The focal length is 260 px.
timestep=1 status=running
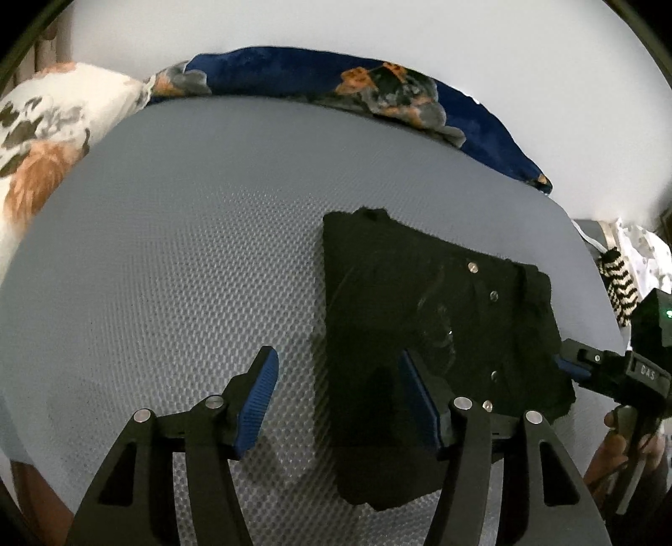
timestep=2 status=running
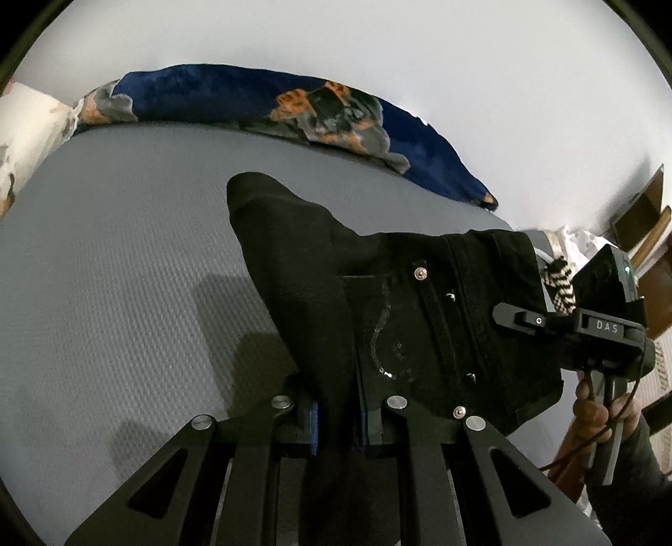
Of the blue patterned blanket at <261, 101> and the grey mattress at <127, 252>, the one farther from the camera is the blue patterned blanket.
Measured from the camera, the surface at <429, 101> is 44.4 centimeters away.
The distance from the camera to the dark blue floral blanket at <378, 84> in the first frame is 38.2 centimeters.
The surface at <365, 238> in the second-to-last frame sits 19.7 centimeters from the camera.
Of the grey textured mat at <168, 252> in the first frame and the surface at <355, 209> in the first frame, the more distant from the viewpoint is the surface at <355, 209> in the first frame.
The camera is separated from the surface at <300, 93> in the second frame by 34.6 centimeters.
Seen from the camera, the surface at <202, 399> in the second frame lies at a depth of 16.5 centimeters.
